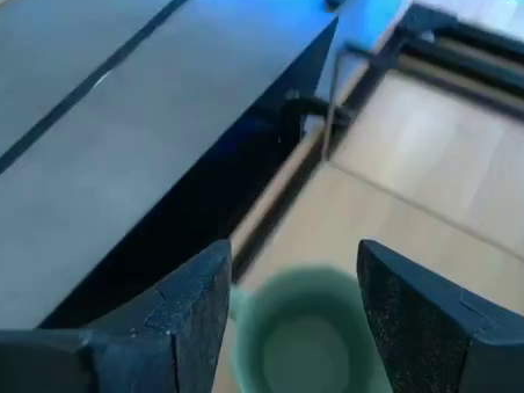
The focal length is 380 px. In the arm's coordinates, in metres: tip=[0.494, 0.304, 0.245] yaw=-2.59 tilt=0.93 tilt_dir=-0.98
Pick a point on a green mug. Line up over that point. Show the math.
Green mug: at (313, 300)
Where the gripper would land: (286, 368)
Gap right in the picture: about 0.016 m
Gap up in the picture: about 0.022 m
Picture right, in the arm's axes = (cos(yaw), sin(yaw)) = (cos(-2.59), sin(-2.59)) = (-0.852, -0.524)
Picture up, in the arm's axes = (-sin(yaw), cos(yaw)) = (0.524, -0.852)
Move = gap right * picture right + gap up * picture up = 0.016 * (-0.852, -0.524) + 0.022 * (0.524, -0.852) = (-0.002, -0.027) m
Target = tip + move = (0.494, 0.304) + (-0.002, -0.027) = (0.492, 0.277) m
Distance to move = sqrt((-0.002)^2 + (-0.027)^2) = 0.027 m
Lined up before the move (within 0.02 m)? 0.027 >= 0.02, so no
